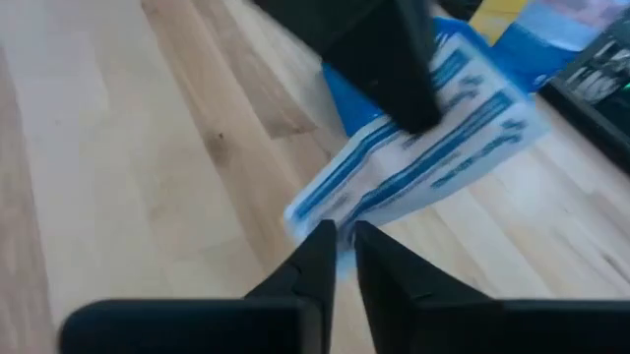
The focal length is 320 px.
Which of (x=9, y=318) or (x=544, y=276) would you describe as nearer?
(x=9, y=318)

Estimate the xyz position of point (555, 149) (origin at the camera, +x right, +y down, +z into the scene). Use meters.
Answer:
(0.239, -0.030, 0.318)

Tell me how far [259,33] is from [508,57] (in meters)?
0.240

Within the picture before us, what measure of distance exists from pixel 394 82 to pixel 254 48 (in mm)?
223

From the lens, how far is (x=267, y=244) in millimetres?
172

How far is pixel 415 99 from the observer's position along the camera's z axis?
0.079m

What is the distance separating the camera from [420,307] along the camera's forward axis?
0.184 ft

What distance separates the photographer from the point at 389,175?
102 mm

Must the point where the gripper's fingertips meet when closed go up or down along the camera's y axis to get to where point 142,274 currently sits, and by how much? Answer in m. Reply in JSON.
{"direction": "down", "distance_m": 0.025}

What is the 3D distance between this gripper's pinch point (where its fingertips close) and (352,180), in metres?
0.019

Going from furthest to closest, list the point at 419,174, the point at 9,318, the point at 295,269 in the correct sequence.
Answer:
the point at 9,318 → the point at 419,174 → the point at 295,269

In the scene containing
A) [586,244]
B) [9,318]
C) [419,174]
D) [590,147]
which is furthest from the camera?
[590,147]

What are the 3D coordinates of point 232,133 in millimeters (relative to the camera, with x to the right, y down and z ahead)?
(-56, -31, 210)

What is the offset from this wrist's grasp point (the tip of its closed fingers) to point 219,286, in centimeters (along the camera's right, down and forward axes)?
(-5.8, 3.3, 4.4)

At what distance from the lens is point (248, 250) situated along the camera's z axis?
167 millimetres

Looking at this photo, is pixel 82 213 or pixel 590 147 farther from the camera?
pixel 590 147

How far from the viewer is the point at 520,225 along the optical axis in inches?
9.38

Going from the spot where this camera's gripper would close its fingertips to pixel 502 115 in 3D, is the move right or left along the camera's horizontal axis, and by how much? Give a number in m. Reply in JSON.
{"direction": "right", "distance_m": 0.038}

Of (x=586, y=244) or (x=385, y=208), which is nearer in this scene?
(x=385, y=208)

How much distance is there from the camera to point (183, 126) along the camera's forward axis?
20.2cm

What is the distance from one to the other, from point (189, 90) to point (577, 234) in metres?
0.315

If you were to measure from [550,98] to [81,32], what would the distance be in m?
0.473

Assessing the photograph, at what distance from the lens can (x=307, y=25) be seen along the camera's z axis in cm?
8.3

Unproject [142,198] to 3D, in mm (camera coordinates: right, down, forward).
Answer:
(-92, 10, 167)

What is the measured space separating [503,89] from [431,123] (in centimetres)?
1.9

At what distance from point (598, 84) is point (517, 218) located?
2.861 m

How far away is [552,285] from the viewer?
0.698ft
